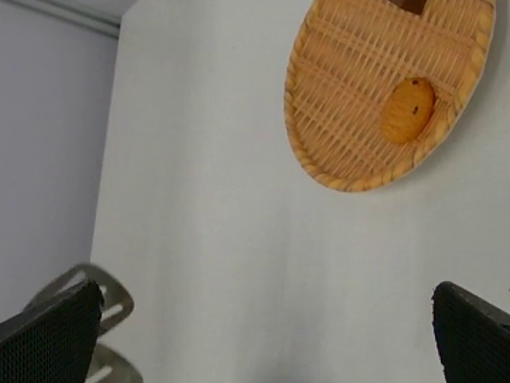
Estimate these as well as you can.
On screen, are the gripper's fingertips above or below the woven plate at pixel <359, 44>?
Below
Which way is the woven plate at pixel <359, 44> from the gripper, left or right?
Right
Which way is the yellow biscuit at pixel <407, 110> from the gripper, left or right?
Right
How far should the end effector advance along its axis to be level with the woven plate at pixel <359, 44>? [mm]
258 millimeters
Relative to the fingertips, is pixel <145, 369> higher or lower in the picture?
Lower
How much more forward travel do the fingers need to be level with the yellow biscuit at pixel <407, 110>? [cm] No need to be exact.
17 centimeters
